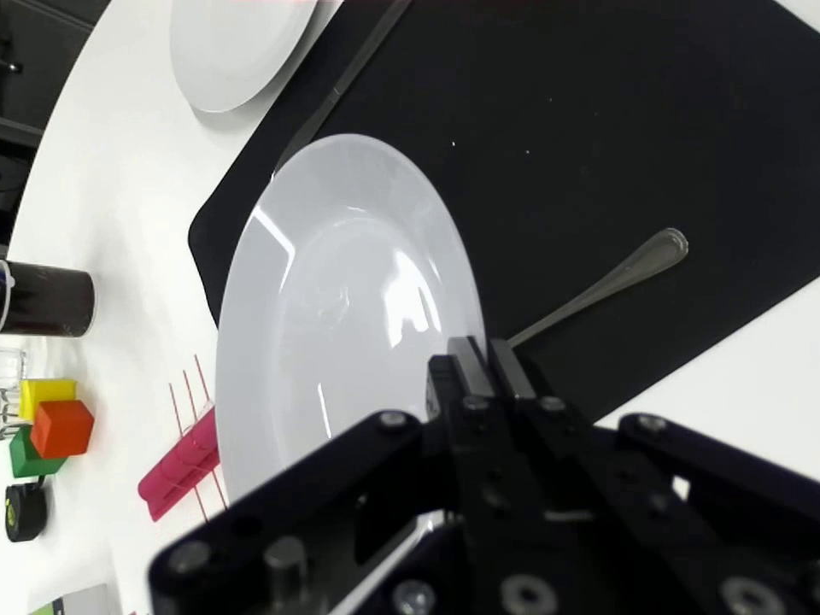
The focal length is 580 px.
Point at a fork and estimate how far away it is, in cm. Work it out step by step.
Position in the image: (604, 286)
Edge pixels: (531, 339), (684, 236)
Size in the image = √((684 - 531)² + (339 - 236)²) = 184 px
True size ≈ 9.4 cm
Depth = focal length × true size / size in the image = 580 × 9.4 / 184 = 29.6 cm
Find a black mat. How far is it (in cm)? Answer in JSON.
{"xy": [597, 153], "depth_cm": 32.0}
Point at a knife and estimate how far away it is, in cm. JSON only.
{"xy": [340, 90], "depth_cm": 45.9}
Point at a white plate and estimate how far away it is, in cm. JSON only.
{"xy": [348, 291], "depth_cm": 24.8}
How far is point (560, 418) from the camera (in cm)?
12.3
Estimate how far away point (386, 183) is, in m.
0.219
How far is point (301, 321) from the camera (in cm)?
27.0
